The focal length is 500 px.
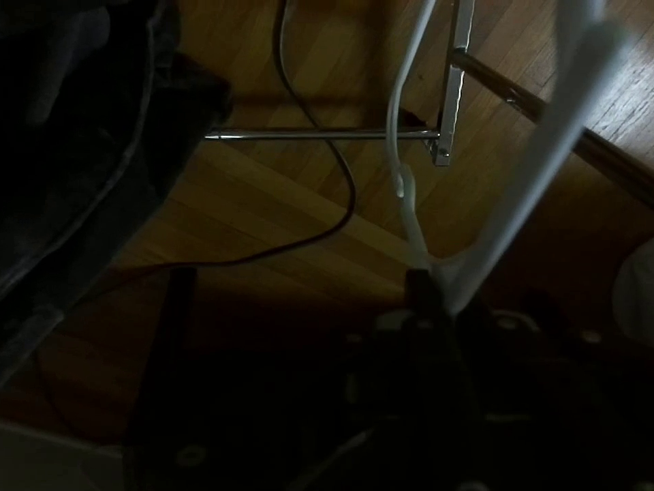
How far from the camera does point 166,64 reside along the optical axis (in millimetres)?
809

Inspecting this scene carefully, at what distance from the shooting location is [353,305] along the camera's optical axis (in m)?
1.164

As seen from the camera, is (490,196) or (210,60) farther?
(490,196)

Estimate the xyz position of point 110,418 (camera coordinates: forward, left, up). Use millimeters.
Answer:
(1281, 546, -437)

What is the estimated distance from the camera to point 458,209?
1066mm

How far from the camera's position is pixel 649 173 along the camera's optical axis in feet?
1.264

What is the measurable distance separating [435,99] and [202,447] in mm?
938

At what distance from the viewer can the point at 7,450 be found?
1.196 metres

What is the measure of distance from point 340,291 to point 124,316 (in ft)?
1.586

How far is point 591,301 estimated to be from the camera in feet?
4.062

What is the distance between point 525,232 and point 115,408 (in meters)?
1.079

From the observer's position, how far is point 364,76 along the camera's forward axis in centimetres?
91.5

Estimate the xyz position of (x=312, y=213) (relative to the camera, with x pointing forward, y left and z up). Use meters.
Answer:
(1.032, 0.030, 0.065)

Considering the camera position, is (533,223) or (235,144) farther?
(533,223)

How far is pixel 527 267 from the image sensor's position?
3.832 ft

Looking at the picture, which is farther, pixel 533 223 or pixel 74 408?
pixel 74 408

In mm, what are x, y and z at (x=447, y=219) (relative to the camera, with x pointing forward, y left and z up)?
(1076, -262, 57)

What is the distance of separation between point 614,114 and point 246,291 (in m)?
0.855

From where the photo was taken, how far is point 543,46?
917mm

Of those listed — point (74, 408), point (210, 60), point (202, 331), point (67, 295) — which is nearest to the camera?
point (67, 295)

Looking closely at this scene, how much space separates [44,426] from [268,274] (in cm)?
71.3

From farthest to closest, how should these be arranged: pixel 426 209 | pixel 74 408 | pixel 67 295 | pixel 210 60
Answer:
pixel 74 408 → pixel 426 209 → pixel 210 60 → pixel 67 295

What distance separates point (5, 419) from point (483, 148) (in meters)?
1.275
